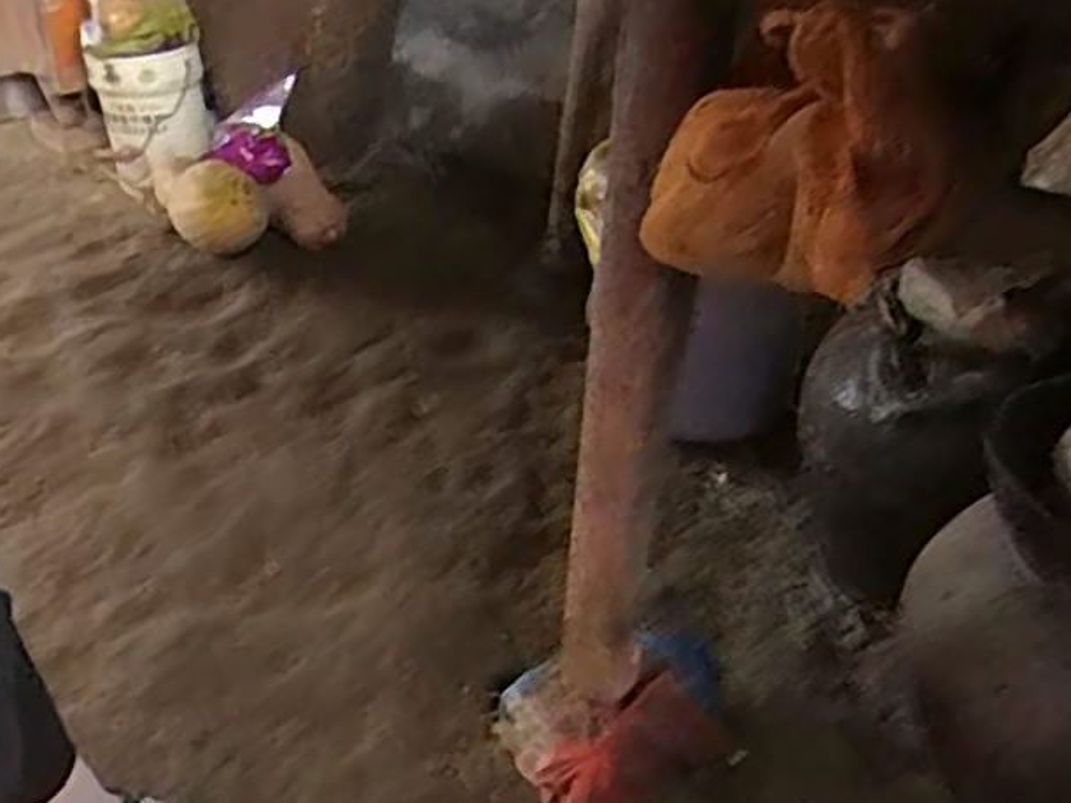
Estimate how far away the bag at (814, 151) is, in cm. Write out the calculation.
Opposite edges: (652, 179), (952, 177)
Physical size ~ 13.8 cm
Size in pixels = sqrt((952 - 652)**2 + (179 - 177)**2) = 300 px
Focal length ~ 1020 px
Distance = focal length * physical size / size in pixels = 1020 * 13.8 / 300 = 46.9 cm
